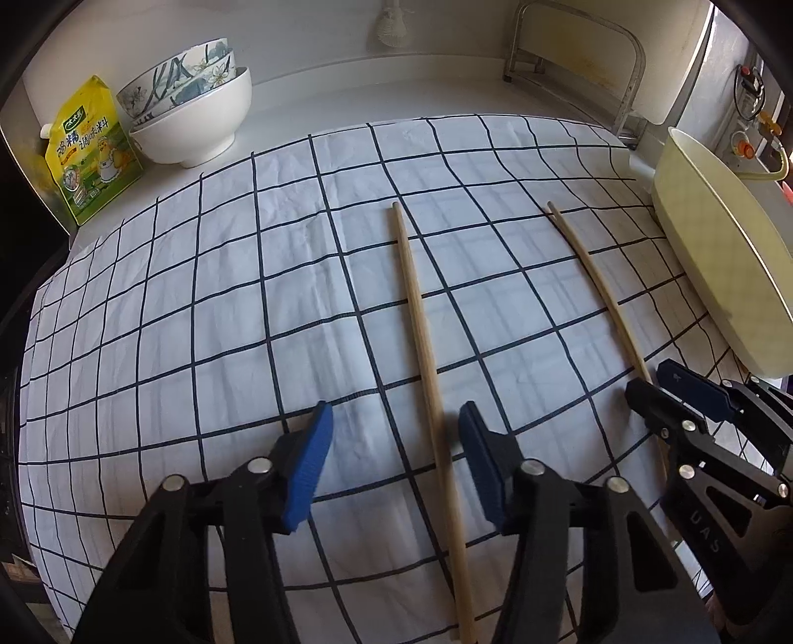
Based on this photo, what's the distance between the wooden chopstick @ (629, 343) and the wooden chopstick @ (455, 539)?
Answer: 141 millimeters
